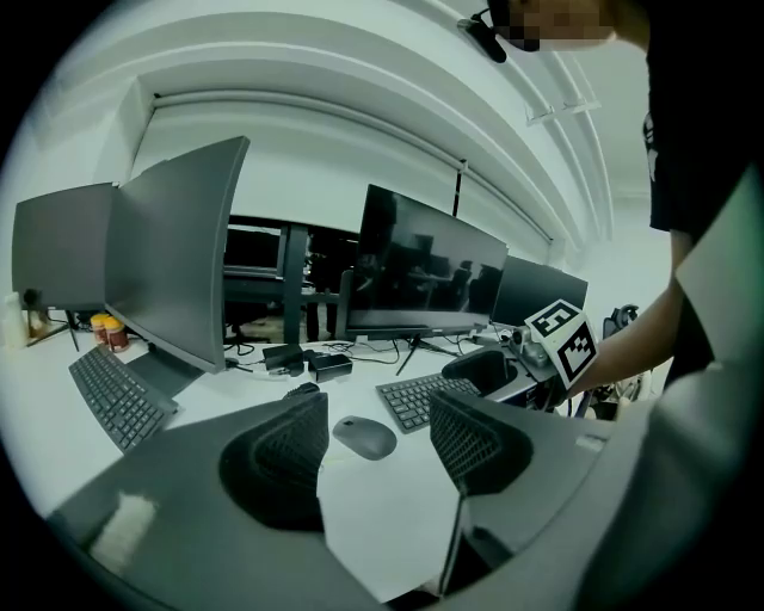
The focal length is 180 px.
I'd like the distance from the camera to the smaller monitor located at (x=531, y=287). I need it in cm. Roughly 68.2 centimetres from the viewpoint.
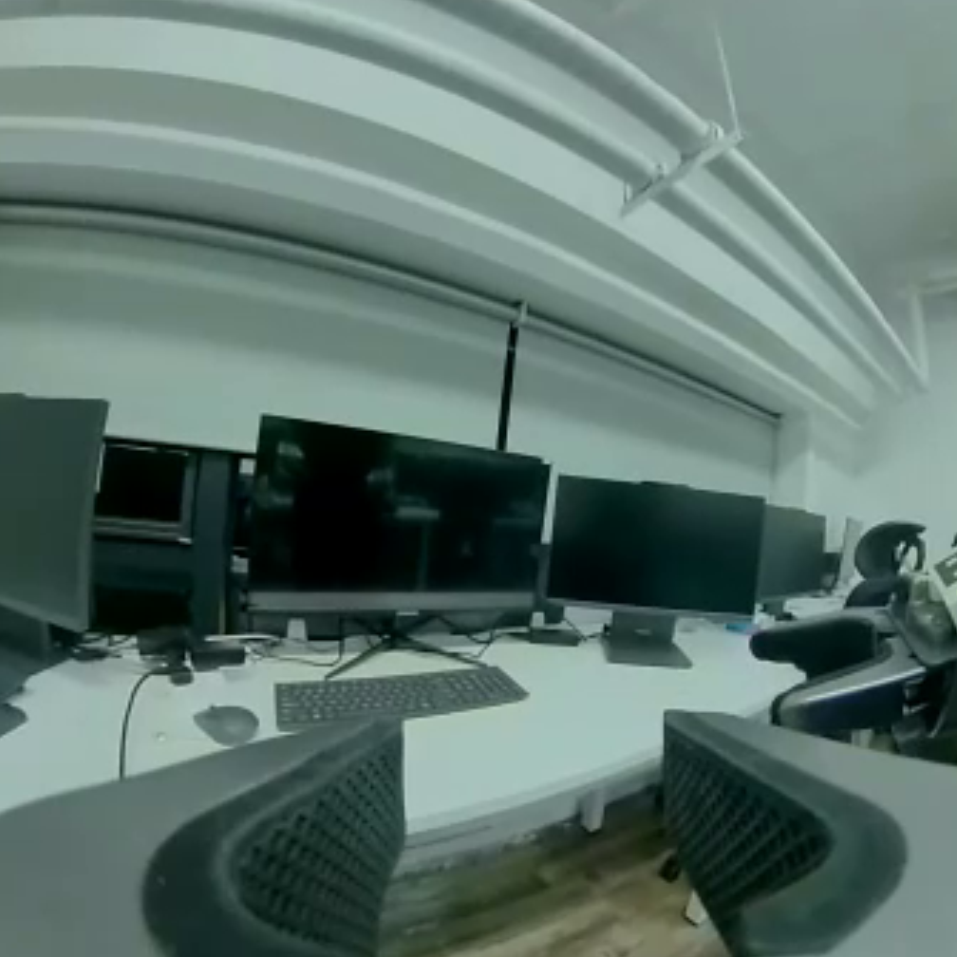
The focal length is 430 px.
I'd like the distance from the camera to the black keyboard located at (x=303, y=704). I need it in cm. Roughly 57.8 centimetres from the viewpoint.
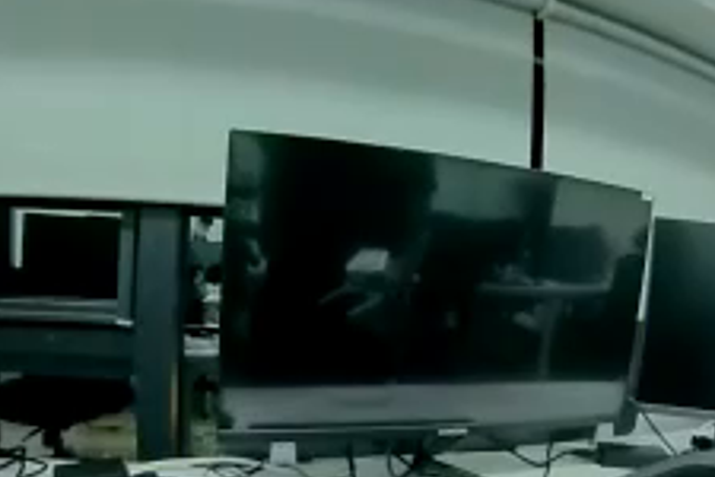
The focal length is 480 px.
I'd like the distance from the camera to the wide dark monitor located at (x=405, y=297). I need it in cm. Roughly 58.5 centimetres from the viewpoint.
